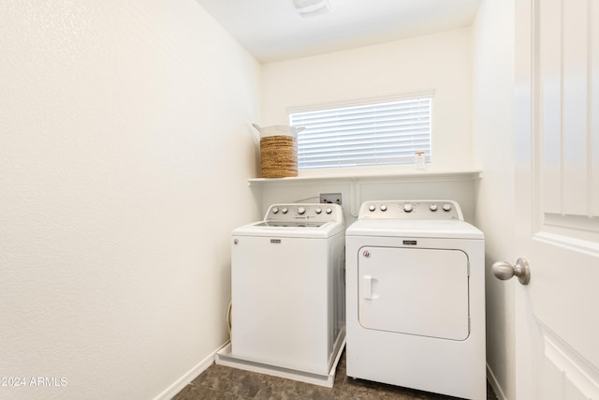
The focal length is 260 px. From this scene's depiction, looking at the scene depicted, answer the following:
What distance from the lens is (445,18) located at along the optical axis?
1856mm

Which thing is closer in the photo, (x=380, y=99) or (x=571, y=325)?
(x=571, y=325)

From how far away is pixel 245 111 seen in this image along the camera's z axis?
2.22 metres

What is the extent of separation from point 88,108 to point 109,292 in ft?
2.56

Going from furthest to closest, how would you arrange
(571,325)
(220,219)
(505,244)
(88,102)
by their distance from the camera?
(220,219), (505,244), (88,102), (571,325)

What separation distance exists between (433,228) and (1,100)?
6.09 feet

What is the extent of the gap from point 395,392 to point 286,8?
2421 mm

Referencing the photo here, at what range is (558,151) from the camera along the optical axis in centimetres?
50

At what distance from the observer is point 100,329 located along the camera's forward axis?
43.0 inches

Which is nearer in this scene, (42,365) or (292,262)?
(42,365)

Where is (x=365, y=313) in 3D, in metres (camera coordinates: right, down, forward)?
(0.37, 0.63, 1.45)

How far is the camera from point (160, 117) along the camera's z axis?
141 cm

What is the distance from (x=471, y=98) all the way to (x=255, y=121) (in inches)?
68.7

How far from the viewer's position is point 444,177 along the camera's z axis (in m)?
2.01

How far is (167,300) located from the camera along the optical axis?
4.65ft

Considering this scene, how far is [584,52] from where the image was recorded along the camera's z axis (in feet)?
1.43

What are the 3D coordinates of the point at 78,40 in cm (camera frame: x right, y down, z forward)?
(-88, -63, 104)

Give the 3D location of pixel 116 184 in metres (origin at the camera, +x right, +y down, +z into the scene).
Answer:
(-0.82, -0.07, 1.18)

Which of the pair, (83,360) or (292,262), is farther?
(292,262)

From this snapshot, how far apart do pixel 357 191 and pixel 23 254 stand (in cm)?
196

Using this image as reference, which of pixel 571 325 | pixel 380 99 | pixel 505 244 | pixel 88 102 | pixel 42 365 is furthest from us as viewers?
pixel 380 99

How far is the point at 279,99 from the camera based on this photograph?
97.3 inches

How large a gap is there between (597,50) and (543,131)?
0.17 m
